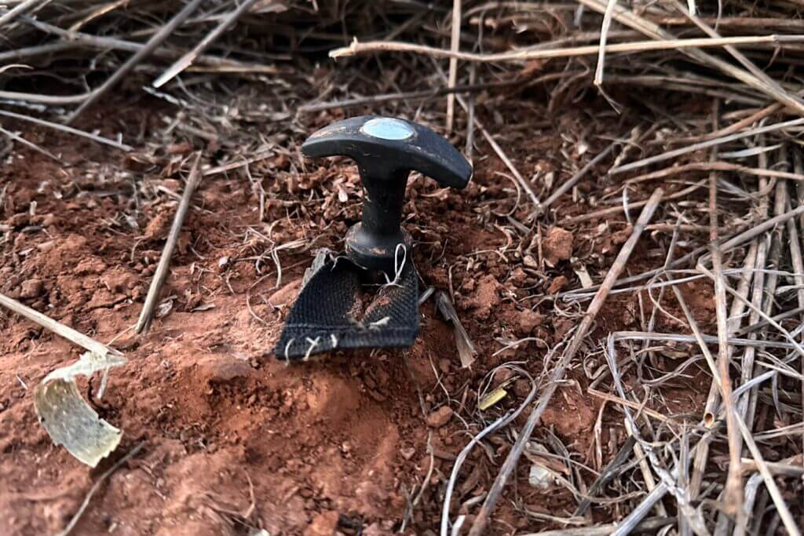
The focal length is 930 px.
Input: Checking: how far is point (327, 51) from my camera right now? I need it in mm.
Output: About 538 mm.
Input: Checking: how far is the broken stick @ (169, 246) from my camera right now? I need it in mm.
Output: About 413 mm.
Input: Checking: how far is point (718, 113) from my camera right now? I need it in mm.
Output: About 478 mm.
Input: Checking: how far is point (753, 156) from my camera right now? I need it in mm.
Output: About 457 mm.
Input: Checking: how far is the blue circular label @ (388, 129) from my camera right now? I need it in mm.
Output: About 356 mm.
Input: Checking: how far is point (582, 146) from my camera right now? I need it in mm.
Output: About 479 mm.
